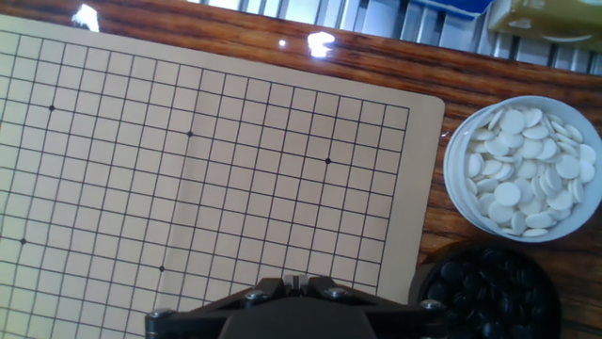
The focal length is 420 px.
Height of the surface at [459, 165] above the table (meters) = 0.05
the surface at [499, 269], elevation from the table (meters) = 0.04
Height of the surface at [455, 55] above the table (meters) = 0.00
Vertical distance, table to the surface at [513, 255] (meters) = 0.04
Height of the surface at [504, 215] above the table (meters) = 0.04
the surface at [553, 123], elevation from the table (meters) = 0.04
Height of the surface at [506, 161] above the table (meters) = 0.05
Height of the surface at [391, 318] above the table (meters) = 0.29
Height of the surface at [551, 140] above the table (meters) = 0.05
